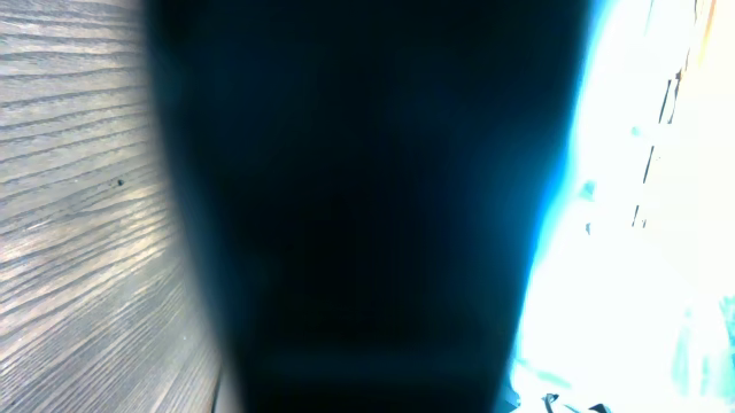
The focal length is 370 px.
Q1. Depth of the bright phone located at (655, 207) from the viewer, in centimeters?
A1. Around 92.6 centimeters

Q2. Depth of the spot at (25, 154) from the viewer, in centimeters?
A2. Around 16.8 centimeters

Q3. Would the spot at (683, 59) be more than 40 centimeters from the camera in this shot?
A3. Yes

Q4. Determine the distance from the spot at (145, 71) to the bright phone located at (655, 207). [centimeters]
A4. Around 110.4 centimeters

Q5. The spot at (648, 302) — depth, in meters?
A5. Around 1.004 meters

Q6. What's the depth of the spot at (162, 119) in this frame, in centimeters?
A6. Around 27.1 centimeters

